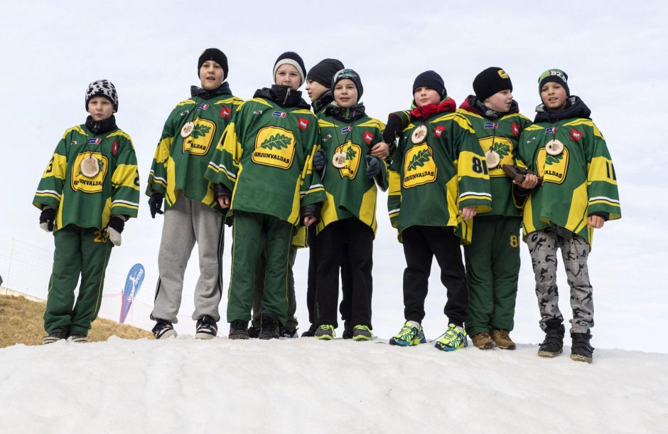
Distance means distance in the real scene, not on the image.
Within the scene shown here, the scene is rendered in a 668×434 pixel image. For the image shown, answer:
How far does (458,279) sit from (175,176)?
97.3 inches

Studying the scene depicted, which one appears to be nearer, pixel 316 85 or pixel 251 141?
pixel 251 141

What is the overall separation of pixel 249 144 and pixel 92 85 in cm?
181

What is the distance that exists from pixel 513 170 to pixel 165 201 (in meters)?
2.90

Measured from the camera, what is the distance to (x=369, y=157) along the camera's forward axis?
489 centimetres

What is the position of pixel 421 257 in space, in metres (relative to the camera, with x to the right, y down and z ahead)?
(0.69, 0.32, 4.73)

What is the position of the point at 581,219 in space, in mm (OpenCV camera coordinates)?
(1852, 19, 4469)

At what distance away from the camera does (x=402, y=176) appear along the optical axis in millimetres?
4832

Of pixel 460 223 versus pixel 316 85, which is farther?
pixel 316 85

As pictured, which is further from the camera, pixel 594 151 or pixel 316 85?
pixel 316 85

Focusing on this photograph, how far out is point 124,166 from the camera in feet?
17.7

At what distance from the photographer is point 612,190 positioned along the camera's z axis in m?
4.43

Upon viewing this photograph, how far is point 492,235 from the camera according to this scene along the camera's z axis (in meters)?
4.84

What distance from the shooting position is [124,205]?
17.2 ft

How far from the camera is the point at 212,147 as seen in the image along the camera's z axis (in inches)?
202

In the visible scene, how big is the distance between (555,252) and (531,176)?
2.01ft

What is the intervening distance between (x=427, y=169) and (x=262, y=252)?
1.62 m

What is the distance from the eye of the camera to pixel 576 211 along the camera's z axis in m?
4.47

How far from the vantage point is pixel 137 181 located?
541cm

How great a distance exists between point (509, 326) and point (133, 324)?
1182 cm

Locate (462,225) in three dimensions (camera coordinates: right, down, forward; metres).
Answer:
(0.99, 0.06, 4.62)
